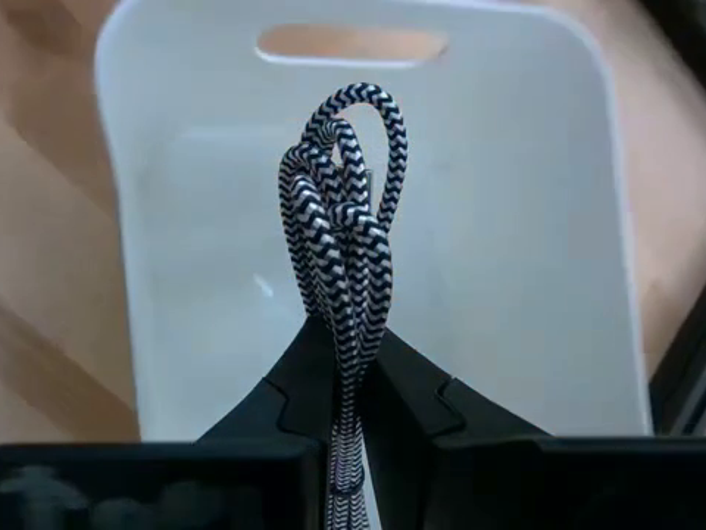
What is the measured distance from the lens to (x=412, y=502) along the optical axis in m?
0.071

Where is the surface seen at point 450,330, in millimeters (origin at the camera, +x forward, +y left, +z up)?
(203, -40, -27)

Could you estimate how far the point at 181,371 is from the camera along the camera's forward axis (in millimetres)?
166

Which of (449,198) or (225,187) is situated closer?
(225,187)

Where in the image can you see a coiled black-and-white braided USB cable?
[346,192]

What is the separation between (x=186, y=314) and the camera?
167mm

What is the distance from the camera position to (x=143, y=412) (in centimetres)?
15.9

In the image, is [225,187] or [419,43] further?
[419,43]

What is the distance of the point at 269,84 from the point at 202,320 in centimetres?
9.5

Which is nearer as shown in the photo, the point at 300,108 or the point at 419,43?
the point at 300,108

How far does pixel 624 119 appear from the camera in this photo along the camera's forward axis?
0.855 feet

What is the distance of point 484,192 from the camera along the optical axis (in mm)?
208

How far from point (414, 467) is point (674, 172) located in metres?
0.272

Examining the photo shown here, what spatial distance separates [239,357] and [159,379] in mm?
29

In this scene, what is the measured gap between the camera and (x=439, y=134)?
0.698ft

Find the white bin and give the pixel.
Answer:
(500, 223)

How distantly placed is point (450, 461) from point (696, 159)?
29.5 centimetres

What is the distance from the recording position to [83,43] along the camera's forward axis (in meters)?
0.159

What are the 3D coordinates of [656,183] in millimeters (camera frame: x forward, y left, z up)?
(267, -159, 43)
